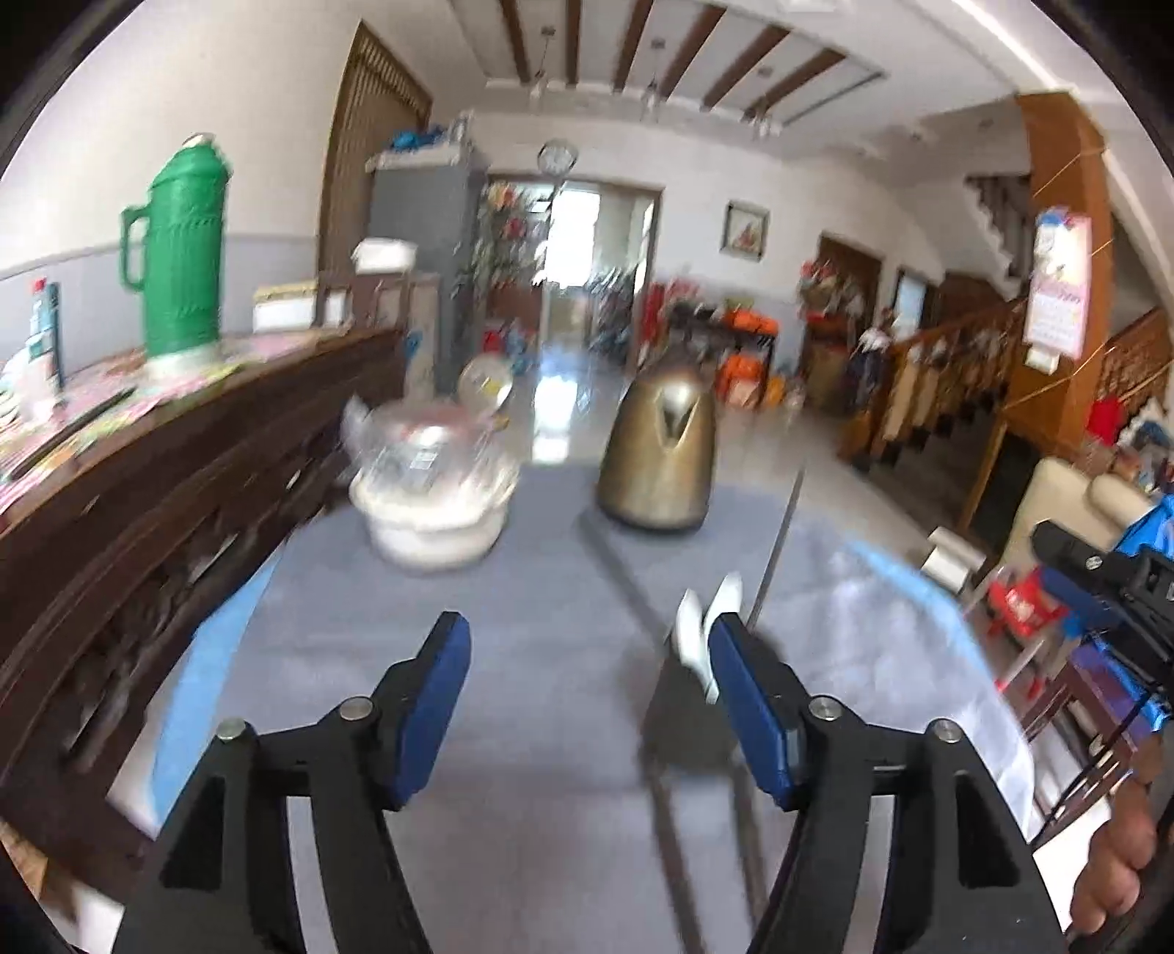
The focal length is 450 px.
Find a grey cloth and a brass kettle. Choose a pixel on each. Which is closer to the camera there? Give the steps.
Grey cloth: at (527, 846), depth ~ 22.3 cm
Brass kettle: at (658, 459), depth ~ 53.5 cm
Depths: 22.3 < 53.5
Answer: grey cloth
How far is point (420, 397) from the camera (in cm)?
226.7
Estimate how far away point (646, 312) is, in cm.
416.6
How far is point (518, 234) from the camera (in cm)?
381.4
